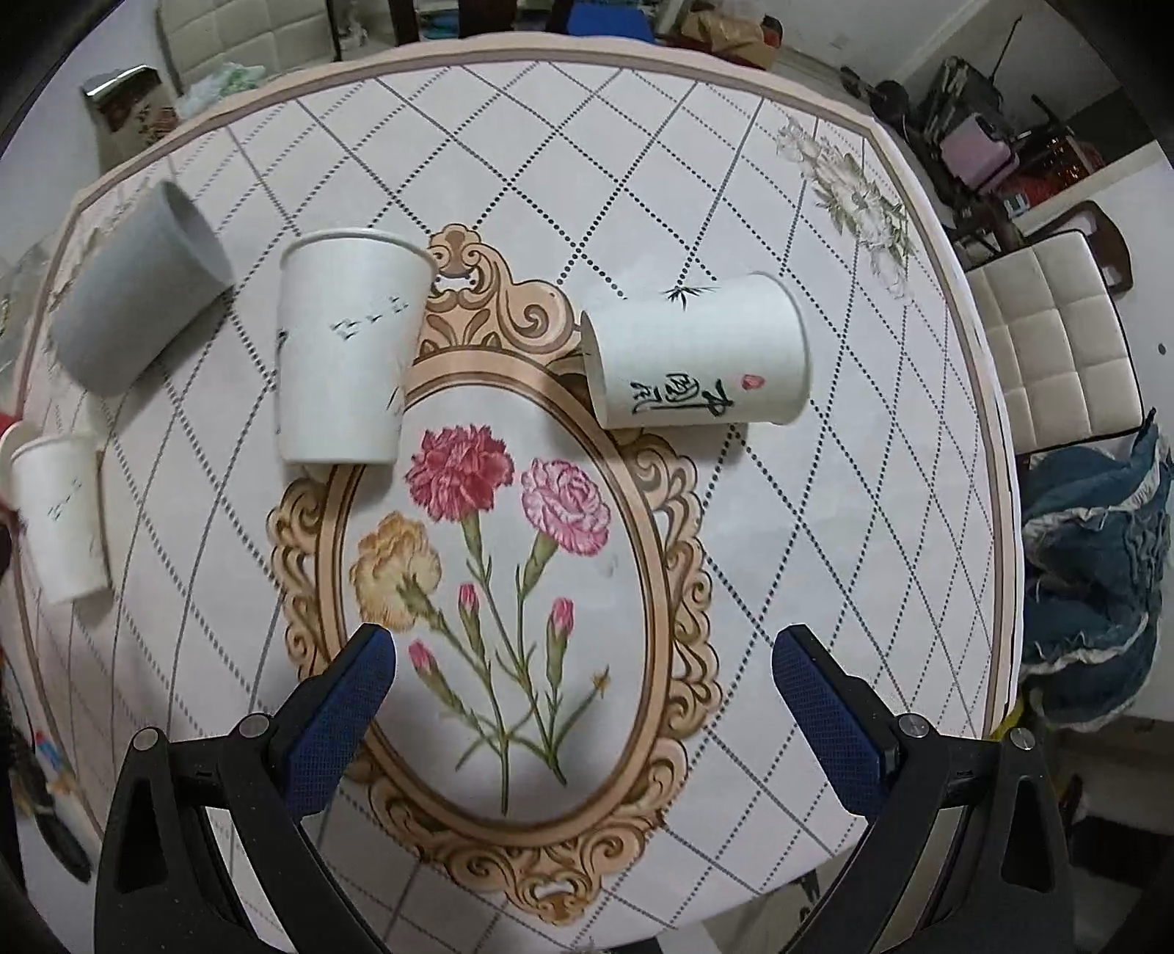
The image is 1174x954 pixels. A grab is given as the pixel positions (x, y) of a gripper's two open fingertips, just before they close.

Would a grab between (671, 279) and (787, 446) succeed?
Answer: Yes

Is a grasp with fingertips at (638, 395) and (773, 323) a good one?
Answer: No

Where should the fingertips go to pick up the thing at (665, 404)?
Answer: [[663, 283], [711, 448]]

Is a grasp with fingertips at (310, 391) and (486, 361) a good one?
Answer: No

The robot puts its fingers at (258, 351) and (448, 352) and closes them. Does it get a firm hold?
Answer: Yes

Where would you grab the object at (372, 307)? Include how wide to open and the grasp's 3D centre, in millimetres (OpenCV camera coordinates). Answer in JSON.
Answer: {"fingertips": [[266, 371], [442, 352]], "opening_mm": 79, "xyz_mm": [-94, -55, 158]}

